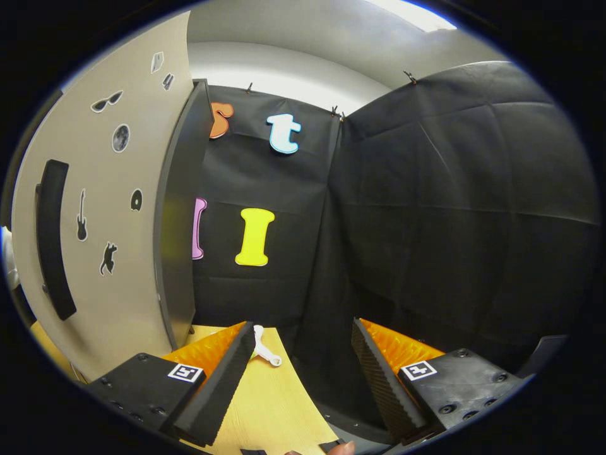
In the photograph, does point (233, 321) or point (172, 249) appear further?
point (233, 321)

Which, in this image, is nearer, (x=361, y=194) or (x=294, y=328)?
(x=361, y=194)

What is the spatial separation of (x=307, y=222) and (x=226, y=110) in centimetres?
83.5

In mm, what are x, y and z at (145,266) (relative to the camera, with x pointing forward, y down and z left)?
(312, 87, 319)

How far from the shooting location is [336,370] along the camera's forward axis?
79.5 cm

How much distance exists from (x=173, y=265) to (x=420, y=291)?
28.17 inches

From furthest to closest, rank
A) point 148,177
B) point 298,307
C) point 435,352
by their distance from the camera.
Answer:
point 298,307 > point 148,177 > point 435,352

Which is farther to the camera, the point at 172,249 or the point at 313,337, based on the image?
the point at 313,337

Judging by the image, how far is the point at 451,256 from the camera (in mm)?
449

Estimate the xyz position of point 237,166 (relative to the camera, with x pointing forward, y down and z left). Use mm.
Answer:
(926, -344, 325)

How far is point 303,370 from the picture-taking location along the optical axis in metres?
1.078

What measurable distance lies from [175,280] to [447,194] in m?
0.824

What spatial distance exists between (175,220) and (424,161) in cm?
78.3

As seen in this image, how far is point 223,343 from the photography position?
104mm

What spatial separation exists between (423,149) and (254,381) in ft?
3.411

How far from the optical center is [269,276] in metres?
1.074

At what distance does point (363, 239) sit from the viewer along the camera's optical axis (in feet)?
2.681

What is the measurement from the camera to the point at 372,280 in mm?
731

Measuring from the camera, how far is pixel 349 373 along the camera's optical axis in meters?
0.702

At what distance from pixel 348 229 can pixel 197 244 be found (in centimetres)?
72.0

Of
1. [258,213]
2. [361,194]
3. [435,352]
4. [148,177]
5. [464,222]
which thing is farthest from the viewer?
[258,213]

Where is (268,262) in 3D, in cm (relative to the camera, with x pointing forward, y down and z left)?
(106.2, 21.4, 18.5)

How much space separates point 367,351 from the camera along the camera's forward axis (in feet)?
0.324
